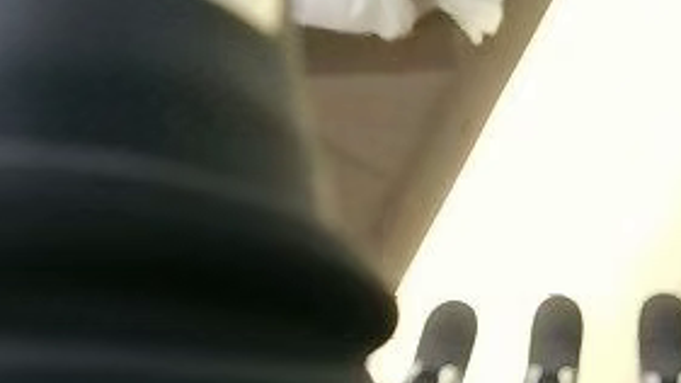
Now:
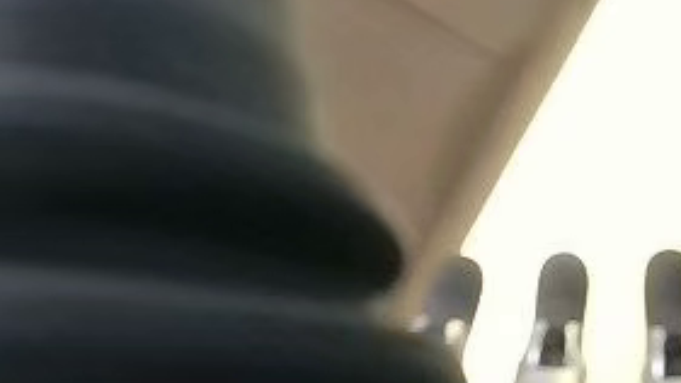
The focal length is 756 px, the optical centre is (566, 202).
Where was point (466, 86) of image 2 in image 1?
[359, 202]
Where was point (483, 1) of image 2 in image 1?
[368, 132]
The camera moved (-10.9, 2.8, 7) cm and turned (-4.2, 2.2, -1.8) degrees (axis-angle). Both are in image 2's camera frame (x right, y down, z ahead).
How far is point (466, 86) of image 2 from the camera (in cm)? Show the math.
Match in image 1: (359, 202)
Lens distortion: small
With the camera's turn undone = (359, 202) rotated by (4.2, -2.2, 1.8) degrees = (328, 139)
Shift in x = 328 - 466 = -138 px
Pixels from centre = 328 - 566 = -238 px
Depth = (focal length * move right - pixels from centre * move ahead) / shift = (756 * (-10.9) - (-238) * 7) / (-138) = (-8240.4 - (-1666)) / (-138) = -6574.4 / (-138) = 47.6 cm
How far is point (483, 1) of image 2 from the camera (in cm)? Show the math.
Match in image 1: (368, 132)
Lens distortion: small
With the camera's turn undone = (368, 132) rotated by (4.2, -2.2, 1.8) degrees = (338, 68)
Shift in x = 338 - 483 = -145 px
Pixels from centre = 338 - 566 = -228 px
Depth = (focal length * move right - pixels from centre * move ahead) / shift = (756 * (-10.9) - (-228) * 7) / (-145) = (-8240.4 - (-1596)) / (-145) = -6644.4 / (-145) = 45.8 cm
